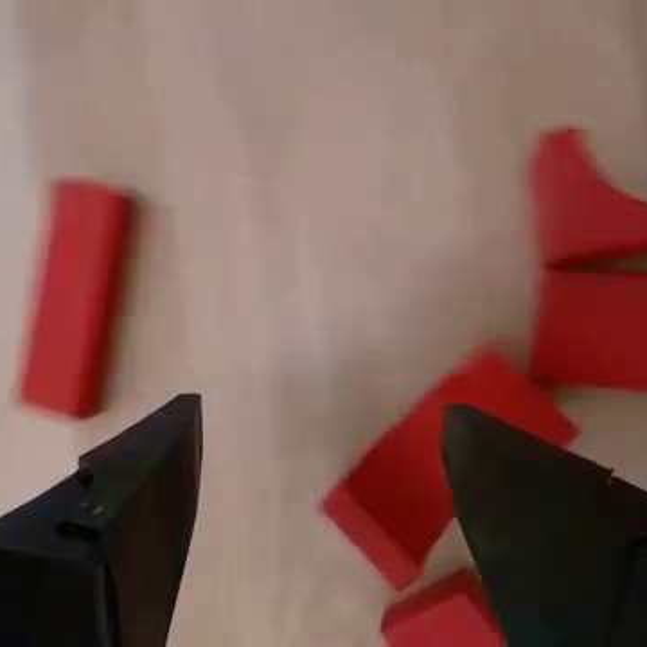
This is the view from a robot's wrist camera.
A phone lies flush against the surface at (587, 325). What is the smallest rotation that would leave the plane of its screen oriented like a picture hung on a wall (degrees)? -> 87
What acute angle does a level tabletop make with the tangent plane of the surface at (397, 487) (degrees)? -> 26
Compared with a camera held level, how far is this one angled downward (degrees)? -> 78
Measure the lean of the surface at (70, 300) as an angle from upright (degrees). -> 89
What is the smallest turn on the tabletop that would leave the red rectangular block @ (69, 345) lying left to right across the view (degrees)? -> 78
